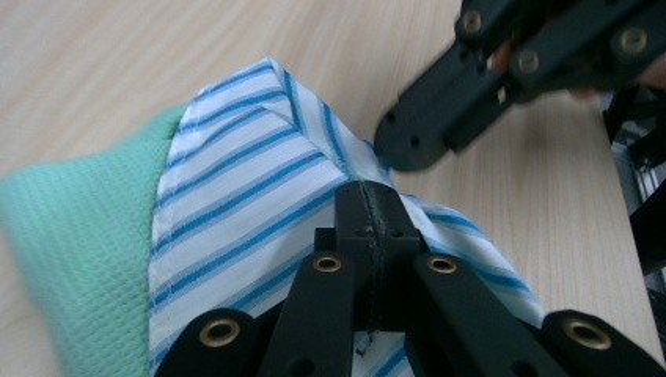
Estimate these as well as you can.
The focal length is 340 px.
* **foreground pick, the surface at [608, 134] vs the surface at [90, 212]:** The surface at [90, 212].
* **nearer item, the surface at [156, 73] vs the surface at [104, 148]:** The surface at [104, 148].
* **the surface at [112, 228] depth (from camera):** 133 millimetres.
